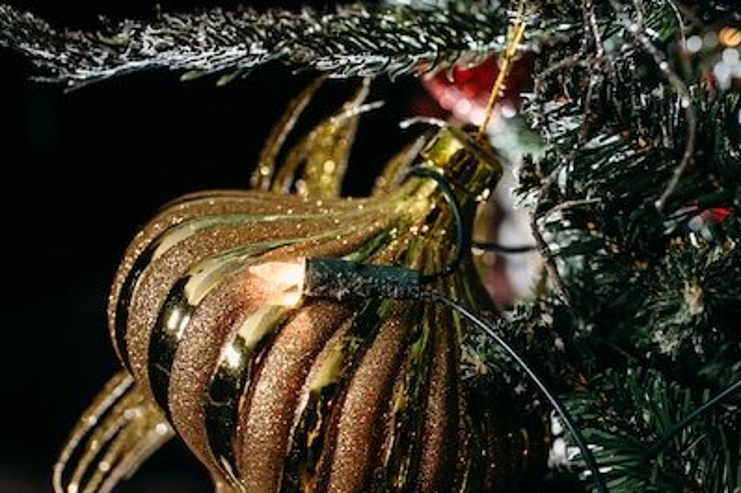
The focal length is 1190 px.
Please identify which of the gold glitter ornament at [308, 354] and the red ornament at [479, 88] is nearest the camera. the gold glitter ornament
Please determine how far apart the ornament's metal cap at [462, 162] and the red ornament at [479, 88] are. Answer in inches. Say it as you would aloud. four inches
